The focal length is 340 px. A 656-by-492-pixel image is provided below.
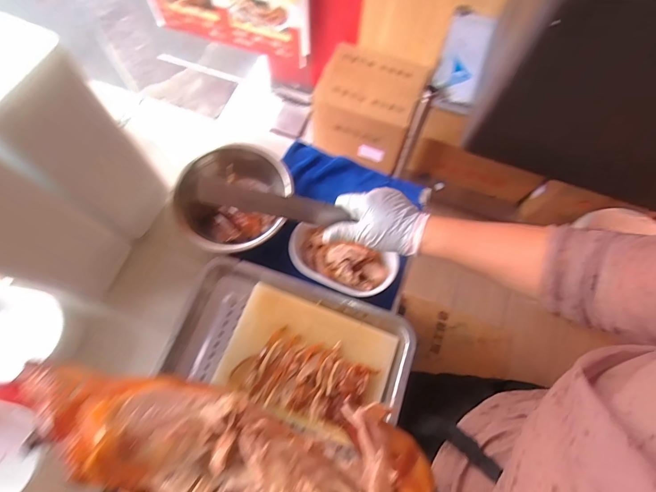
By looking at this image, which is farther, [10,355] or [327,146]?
[327,146]

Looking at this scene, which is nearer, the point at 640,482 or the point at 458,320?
the point at 640,482

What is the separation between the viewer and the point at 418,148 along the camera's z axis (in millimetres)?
1314

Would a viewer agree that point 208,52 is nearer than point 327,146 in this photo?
No

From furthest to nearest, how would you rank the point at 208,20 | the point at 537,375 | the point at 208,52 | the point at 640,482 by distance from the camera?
the point at 208,52
the point at 208,20
the point at 537,375
the point at 640,482

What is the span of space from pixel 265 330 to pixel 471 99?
886 millimetres

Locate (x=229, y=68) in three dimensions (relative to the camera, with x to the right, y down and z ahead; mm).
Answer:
(-591, -1066, 2051)

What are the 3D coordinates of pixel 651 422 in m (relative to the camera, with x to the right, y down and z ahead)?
(0.170, 0.093, 0.179)

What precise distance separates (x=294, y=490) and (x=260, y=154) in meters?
0.492

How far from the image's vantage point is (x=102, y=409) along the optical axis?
211mm

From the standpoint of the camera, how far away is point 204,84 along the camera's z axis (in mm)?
2037

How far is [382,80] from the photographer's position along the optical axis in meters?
1.267

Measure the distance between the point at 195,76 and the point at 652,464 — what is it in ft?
7.622

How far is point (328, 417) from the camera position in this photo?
0.868ft

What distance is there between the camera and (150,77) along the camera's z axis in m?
2.265

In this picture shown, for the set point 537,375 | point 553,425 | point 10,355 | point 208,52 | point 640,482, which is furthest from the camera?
point 208,52

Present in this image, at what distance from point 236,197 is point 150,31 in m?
2.179

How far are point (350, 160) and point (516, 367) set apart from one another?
1.052m

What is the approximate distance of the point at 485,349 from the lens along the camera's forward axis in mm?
1268

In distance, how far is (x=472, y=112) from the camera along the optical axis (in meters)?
0.999

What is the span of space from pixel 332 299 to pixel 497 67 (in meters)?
0.923

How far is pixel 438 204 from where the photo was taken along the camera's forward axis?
1.469m

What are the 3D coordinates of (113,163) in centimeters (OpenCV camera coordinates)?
(-29.6, -11.4, 47.0)
